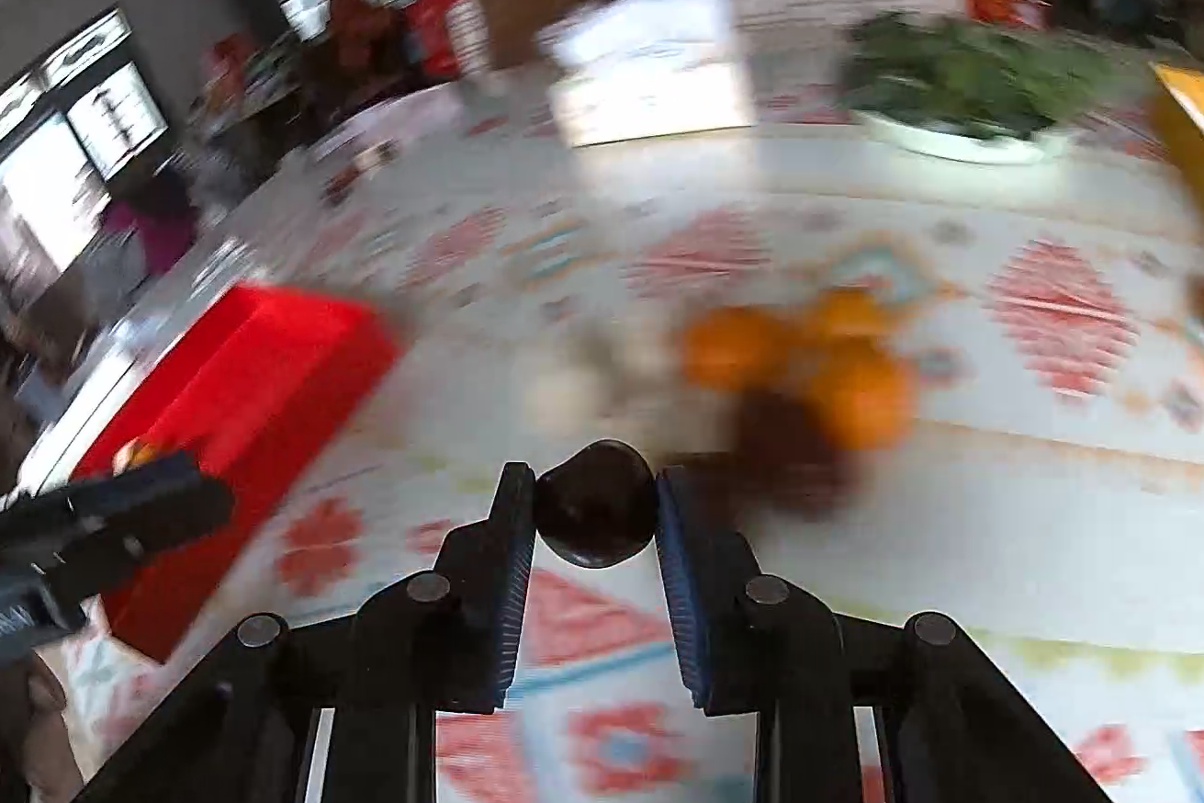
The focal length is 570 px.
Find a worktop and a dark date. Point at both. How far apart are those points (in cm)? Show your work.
Worktop: pixel (917, 553), depth ≈ 14.0 cm
Dark date: pixel (592, 507), depth ≈ 11.2 cm
Offset in the image plane ≈ 10.3 cm
Depth offset = 14.0 − 11.2 = 2.8 cm
Straight-line distance = √(offset in the image plane² + depth offset²) = √(10.3² + 2.8²) = 10.7 cm
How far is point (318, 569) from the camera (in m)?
0.211
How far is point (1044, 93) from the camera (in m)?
0.224
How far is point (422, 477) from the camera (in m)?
0.233
